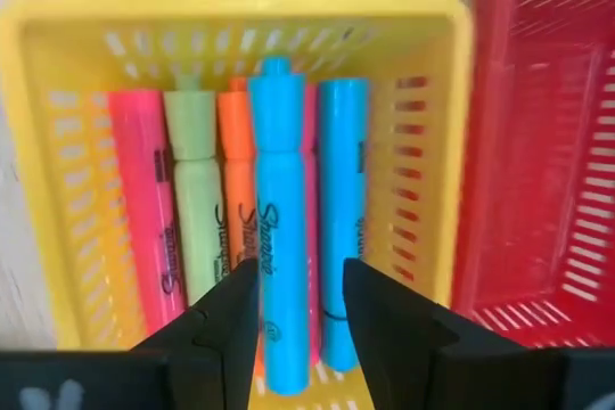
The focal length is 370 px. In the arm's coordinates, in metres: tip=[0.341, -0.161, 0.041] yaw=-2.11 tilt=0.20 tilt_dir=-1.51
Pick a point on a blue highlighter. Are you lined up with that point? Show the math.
Blue highlighter: pixel (276, 216)
Going straight down, the gripper lands at: (287, 247)
Gap right in the picture ≈ -0.003 m
Gap up in the picture ≈ 0.011 m
Picture right, in the arm's axes = (cos(yaw), sin(yaw)) = (cos(-2.11), sin(-2.11)) = (-0.513, -0.858)
Picture up, in the arm's axes = (-sin(yaw), cos(yaw)) = (0.858, -0.513)
Move = gap right × picture right + gap up × picture up = -0.003 × (-0.513, -0.858) + 0.011 × (0.858, -0.513) = (0.011, -0.003) m
New position = tip + move = (0.341, -0.161) + (0.011, -0.003) = (0.352, -0.164) m
Distance to move = √(0.011² + (-0.003)²) = 0.011 m
Lined up (within 0.02 m)? 0.011 < 0.02, so yes
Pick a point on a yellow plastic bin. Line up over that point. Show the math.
Yellow plastic bin: pixel (59, 136)
Going straight down, the gripper lands at: (287, 247)
Gap right in the picture ≈ -0.063 m
Gap up in the picture ≈ 0.039 m
Picture right, in the arm's axes = (cos(yaw), sin(yaw)) = (cos(-2.11), sin(-2.11)) = (-0.513, -0.858)
Picture up, in the arm's axes = (-sin(yaw), cos(yaw)) = (0.858, -0.513)
Move = gap right × picture right + gap up × picture up = -0.063 × (-0.513, -0.858) + 0.039 × (0.858, -0.513) = (0.066, 0.034) m
New position = tip + move = (0.341, -0.161) + (0.066, 0.034) = (0.407, -0.127) m
Distance to move = √(0.066² + 0.034²) = 0.074 m
Already lined up (within 0.02 m)? 0.074 ≥ 0.02, so no
